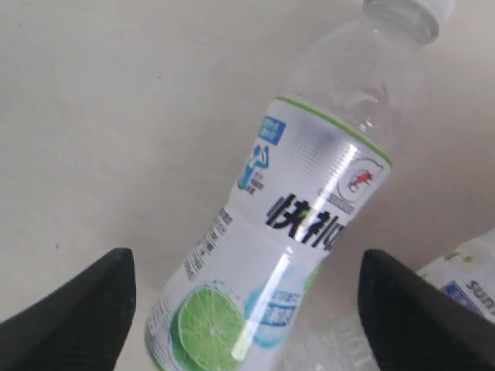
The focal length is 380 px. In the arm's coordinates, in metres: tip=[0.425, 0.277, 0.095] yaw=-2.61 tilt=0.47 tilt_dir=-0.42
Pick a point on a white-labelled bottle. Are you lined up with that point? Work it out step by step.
White-labelled bottle: pixel (472, 279)
Where the gripper would land: (282, 246)
Gap right in the image ≈ 0.080 m
Gap up in the image ≈ -0.010 m
Image right, in the arm's axes = (cos(yaw), sin(yaw)) = (cos(-2.61), sin(-2.61)) = (-0.862, -0.507)
Image up, in the arm's axes = (-sin(yaw), cos(yaw)) = (0.507, -0.862)
Move = gap right × image right + gap up × image up = 0.080 × (-0.862, -0.507) + (-0.010) × (0.507, -0.862) = (-0.074, -0.032) m
Goal = tip + move = (0.425, 0.277) + (-0.074, -0.032) = (0.351, 0.245) m
Distance to move = √((-0.074)² + (-0.032)²) = 0.081 m
Lined up (within 0.02 m)? 0.081 ≥ 0.02, so no
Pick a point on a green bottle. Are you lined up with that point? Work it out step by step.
Green bottle: pixel (308, 209)
Where the gripper would land: (282, 246)
Gap right in the image ≈ 0.012 m
Gap up in the image ≈ 0.018 m
Image right, in the arm's axes = (cos(yaw), sin(yaw)) = (cos(-2.61), sin(-2.61)) = (-0.862, -0.507)
Image up, in the arm's axes = (-sin(yaw), cos(yaw)) = (0.507, -0.862)
Move = gap right × image right + gap up × image up = 0.012 × (-0.862, -0.507) + 0.018 × (0.507, -0.862) = (-0.001, -0.022) m
Goal = tip + move = (0.425, 0.277) + (-0.001, -0.022) = (0.424, 0.255) m
Distance to move = √((-0.001)² + (-0.022)²) = 0.022 m
Lined up (within 0.02 m)? 0.022 ≥ 0.02, so no
